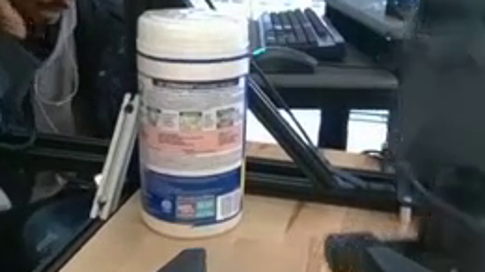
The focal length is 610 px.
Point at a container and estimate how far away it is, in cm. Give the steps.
Location: (193, 41)
Opposite edges: (193, 10), (193, 237)
Apparent span = 237 − 10 = 227 px
Physical span ≈ 21.7 cm
Distance = focal length × physical span / apparent span = 610 × 21.7 / 227 = 58.3 cm
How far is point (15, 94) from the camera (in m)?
0.82
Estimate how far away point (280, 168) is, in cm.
72.4
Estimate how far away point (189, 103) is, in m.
0.55
